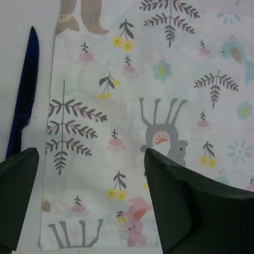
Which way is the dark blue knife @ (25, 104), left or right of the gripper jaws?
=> left
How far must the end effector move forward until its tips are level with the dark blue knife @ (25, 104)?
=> 9.9 cm
